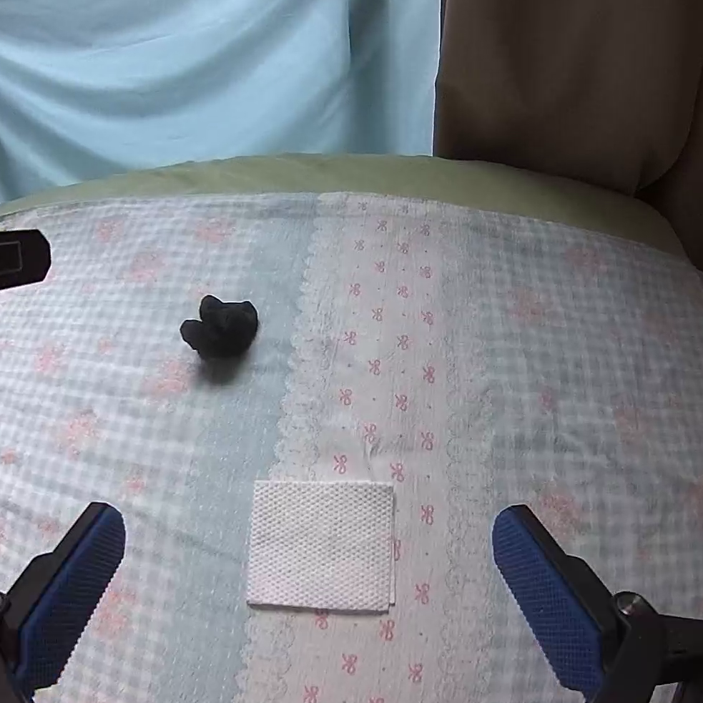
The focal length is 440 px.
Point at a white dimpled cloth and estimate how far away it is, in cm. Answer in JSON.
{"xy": [317, 539], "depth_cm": 29.6}
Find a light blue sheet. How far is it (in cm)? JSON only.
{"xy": [75, 38], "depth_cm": 53.5}
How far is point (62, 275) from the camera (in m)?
0.47
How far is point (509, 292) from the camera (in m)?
0.38
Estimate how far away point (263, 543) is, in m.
0.30
